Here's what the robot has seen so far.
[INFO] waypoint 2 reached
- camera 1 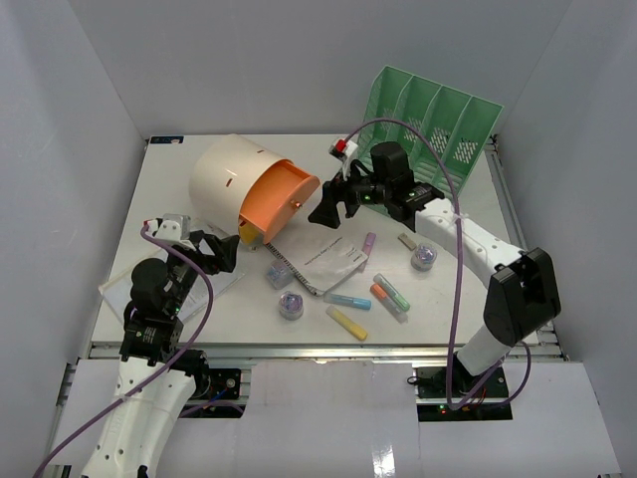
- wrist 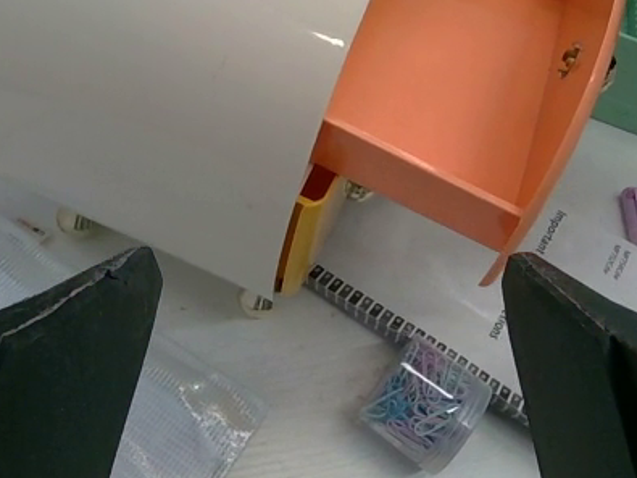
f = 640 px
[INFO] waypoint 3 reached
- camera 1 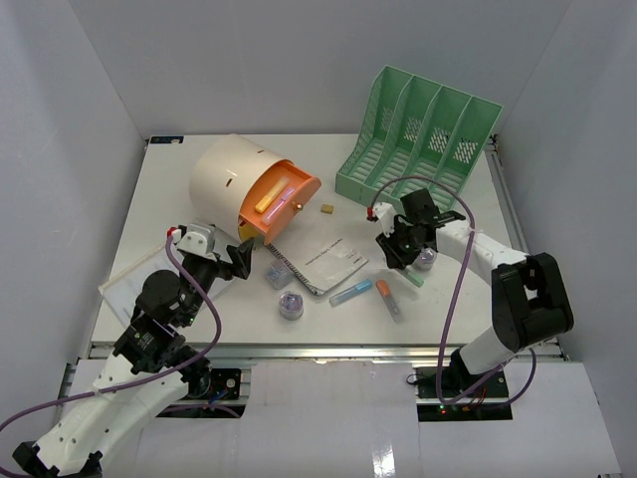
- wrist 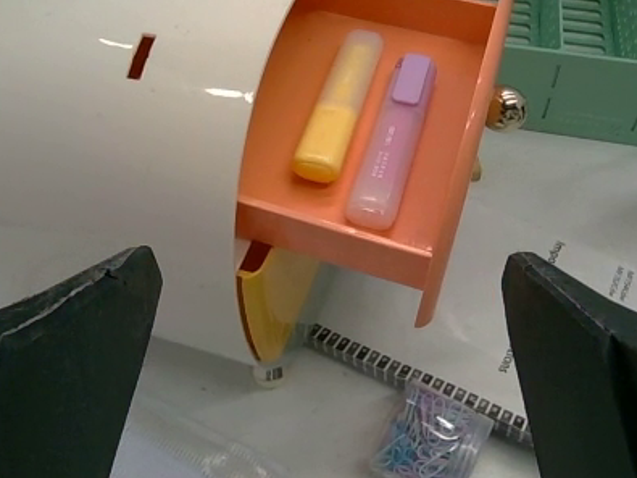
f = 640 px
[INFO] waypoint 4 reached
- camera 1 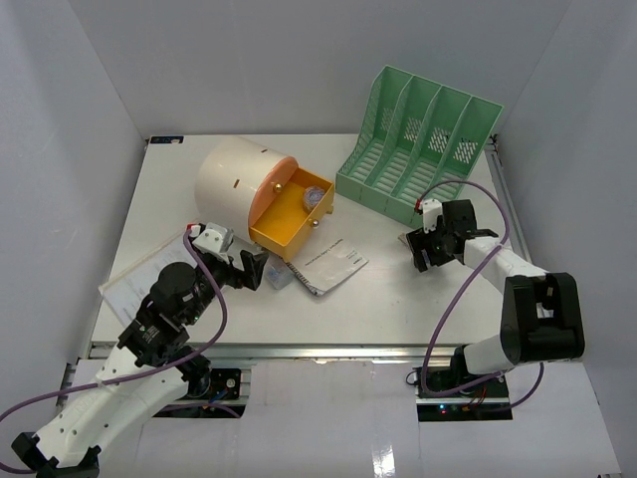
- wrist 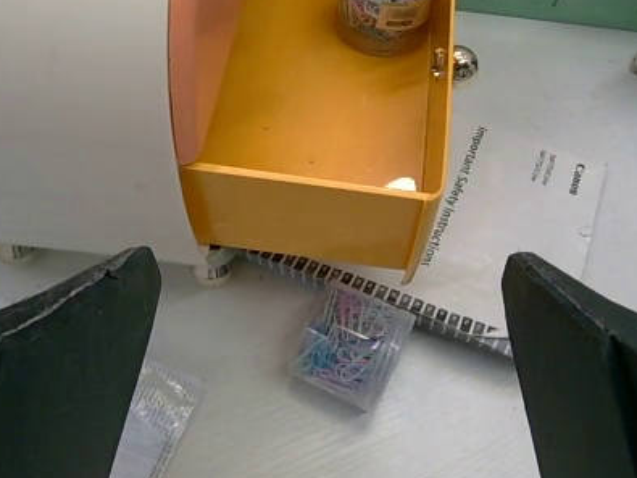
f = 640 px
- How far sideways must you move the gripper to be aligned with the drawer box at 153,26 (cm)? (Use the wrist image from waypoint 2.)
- Left by 6.6 centimeters.
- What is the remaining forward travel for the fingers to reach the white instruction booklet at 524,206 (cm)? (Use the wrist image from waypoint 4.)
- 19.4 centimeters.
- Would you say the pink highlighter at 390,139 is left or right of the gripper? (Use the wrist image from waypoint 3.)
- Right.
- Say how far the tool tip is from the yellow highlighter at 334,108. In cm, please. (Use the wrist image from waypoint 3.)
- 18.0 centimeters.
